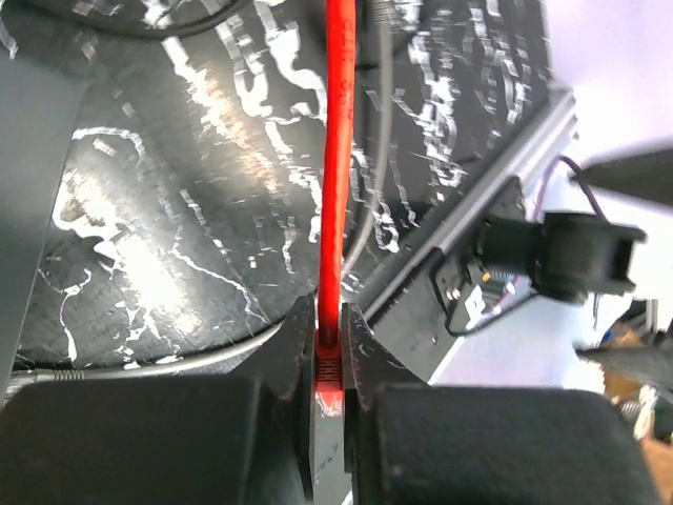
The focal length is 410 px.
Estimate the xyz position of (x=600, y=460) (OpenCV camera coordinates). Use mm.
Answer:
(20, 15, 30)

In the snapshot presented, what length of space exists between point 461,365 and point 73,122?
0.47m

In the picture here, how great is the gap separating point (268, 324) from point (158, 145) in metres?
0.14

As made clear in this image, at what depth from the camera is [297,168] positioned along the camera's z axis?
0.30m

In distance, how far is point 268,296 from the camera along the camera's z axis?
0.30 m

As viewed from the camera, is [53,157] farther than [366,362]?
Yes

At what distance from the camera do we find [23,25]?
187 millimetres

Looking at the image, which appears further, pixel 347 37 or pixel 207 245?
pixel 207 245

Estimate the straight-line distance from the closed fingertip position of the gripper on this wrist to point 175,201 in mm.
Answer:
145

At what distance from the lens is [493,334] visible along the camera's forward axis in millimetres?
555

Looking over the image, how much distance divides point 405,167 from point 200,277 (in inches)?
8.45

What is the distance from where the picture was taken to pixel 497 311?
1.780 feet

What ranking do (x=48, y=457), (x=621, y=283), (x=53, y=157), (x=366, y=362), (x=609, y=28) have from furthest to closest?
1. (x=609, y=28)
2. (x=621, y=283)
3. (x=53, y=157)
4. (x=366, y=362)
5. (x=48, y=457)

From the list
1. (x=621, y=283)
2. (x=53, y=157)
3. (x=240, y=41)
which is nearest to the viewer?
(x=53, y=157)

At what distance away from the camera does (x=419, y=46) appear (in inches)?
14.49

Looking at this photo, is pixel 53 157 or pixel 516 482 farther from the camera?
pixel 53 157

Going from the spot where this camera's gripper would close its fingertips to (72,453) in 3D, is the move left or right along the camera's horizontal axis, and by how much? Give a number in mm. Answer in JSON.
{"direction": "left", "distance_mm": 18}

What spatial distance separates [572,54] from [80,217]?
0.64 m

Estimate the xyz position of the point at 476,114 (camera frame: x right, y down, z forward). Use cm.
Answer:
(15.2, -15.6, 44.8)

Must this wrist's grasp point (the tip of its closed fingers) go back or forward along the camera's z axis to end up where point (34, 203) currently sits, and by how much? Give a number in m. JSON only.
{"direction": "forward", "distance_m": 0.031}

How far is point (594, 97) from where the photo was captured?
0.60m

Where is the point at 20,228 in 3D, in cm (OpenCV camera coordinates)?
(-13.9, -1.2, 17.8)

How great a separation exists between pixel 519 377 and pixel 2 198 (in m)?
0.67

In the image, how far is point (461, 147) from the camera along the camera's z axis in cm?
43.8

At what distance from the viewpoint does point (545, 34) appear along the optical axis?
524 mm

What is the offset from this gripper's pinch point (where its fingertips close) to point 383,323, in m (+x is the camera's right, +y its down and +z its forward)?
(0.045, 0.045, 0.241)

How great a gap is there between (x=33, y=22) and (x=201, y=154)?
0.317 ft
